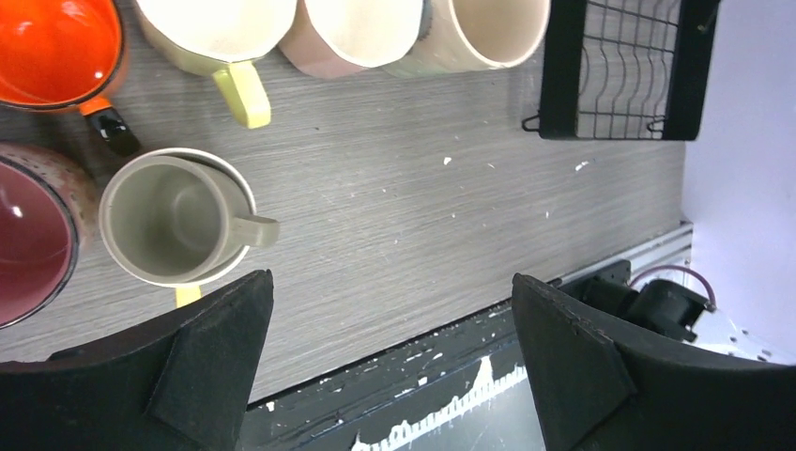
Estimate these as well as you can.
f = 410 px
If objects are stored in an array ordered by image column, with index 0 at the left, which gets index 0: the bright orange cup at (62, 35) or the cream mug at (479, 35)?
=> The bright orange cup
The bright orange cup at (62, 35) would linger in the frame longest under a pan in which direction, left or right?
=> Left
